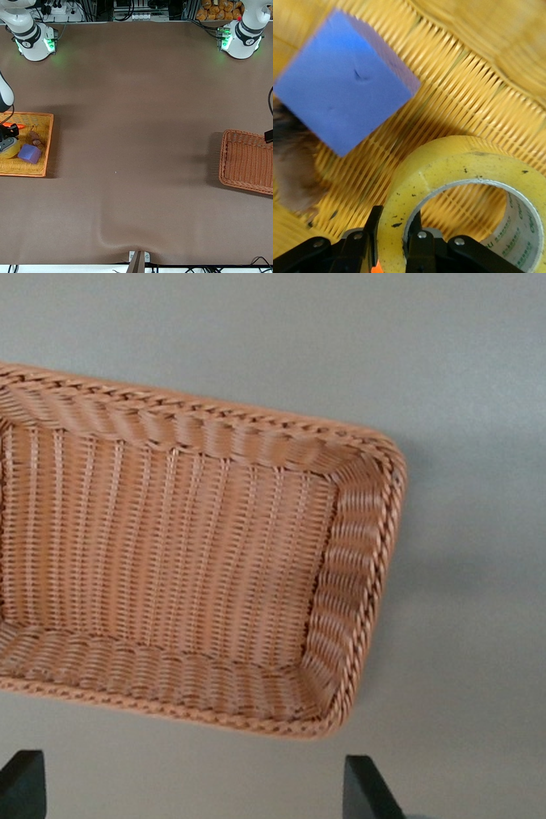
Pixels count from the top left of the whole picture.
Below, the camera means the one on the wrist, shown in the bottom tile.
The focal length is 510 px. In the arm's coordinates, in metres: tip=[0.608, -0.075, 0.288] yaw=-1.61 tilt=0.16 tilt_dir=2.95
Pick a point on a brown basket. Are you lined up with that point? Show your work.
Brown basket: pixel (354, 559)
Going straight down, the gripper lands at: (222, 583)
Error right in the picture ≈ 0.105 m
Error up in the picture ≈ 0.025 m
Picture right, in the arm's axes = (cos(yaw), sin(yaw)) = (cos(-1.61), sin(-1.61)) = (-0.039, -0.999)
Picture up, in the arm's axes = (-sin(yaw), cos(yaw)) = (0.999, -0.039)
Move = error right * picture right + error up * picture up = 0.105 * (-0.039, -0.999) + 0.025 * (0.999, -0.039) = (0.021, -0.106) m
New position = tip + move = (0.608, -0.075) + (0.021, -0.106) = (0.629, -0.181) m
Distance to move = sqrt(0.021^2 + (-0.106)^2) = 0.108 m
Lined up (within 0.02 m)? 0.108 >= 0.02, so no
